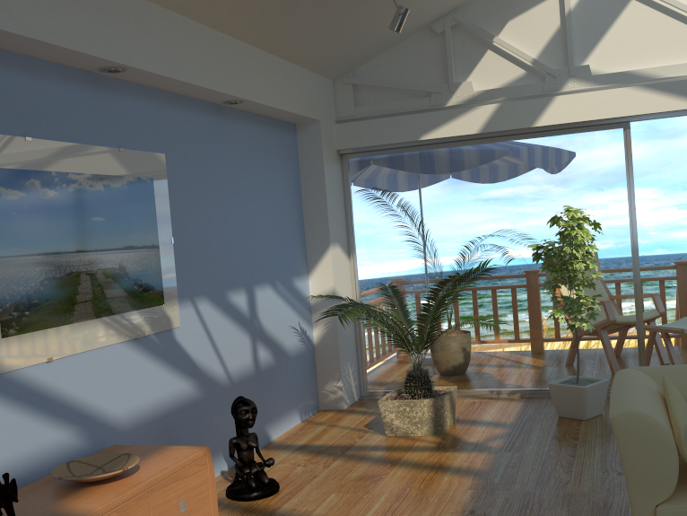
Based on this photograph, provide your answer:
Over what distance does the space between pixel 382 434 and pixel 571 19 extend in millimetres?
3244

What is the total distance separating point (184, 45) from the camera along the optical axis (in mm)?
4205

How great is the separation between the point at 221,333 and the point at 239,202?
0.87 meters

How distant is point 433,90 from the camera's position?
6.03 meters

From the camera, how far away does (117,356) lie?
12.6 feet

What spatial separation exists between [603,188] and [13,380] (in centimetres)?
420

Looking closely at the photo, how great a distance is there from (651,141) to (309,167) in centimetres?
745

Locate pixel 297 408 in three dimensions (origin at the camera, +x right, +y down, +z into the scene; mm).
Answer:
(-332, 1087, 5741)

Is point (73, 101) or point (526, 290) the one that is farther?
point (526, 290)

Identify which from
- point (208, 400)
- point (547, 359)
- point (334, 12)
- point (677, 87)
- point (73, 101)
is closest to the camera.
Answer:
point (73, 101)

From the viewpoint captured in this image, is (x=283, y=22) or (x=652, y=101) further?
(x=652, y=101)

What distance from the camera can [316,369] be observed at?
20.1 ft

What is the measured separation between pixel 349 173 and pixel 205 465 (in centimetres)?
337

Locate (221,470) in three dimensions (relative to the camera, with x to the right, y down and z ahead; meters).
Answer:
(-0.72, 1.24, 4.67)

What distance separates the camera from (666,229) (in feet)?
38.2

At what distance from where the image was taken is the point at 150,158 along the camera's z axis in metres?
4.18

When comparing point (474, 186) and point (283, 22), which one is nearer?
point (283, 22)

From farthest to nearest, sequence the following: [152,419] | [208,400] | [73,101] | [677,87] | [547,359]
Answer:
[547,359] → [677,87] → [208,400] → [152,419] → [73,101]

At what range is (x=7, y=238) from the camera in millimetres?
3201

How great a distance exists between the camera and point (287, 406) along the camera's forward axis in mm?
5585

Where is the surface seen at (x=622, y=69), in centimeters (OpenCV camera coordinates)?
(199, -134, 561)

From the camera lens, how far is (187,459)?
3.35 metres

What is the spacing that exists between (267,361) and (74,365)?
194 cm
